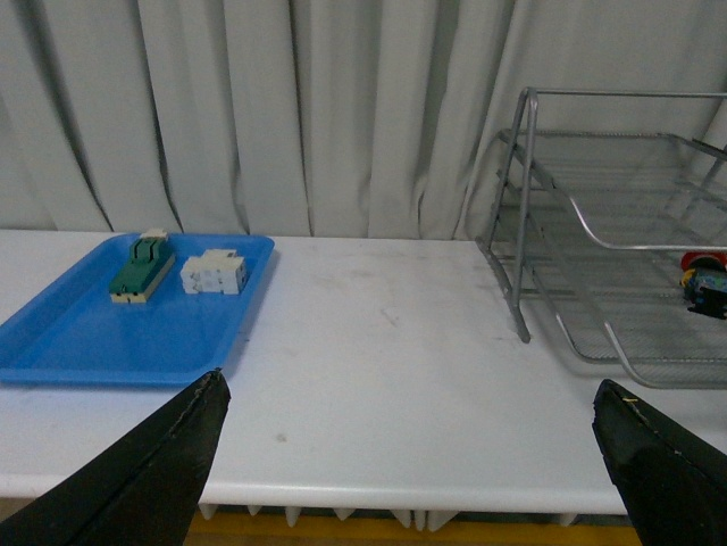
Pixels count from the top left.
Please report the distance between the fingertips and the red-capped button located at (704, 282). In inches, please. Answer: 17.7 inches.
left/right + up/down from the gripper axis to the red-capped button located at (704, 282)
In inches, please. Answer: Right 12.3 inches, down 5.7 inches.
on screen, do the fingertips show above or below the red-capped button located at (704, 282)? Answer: Below.
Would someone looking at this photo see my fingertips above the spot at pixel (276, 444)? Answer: Yes.
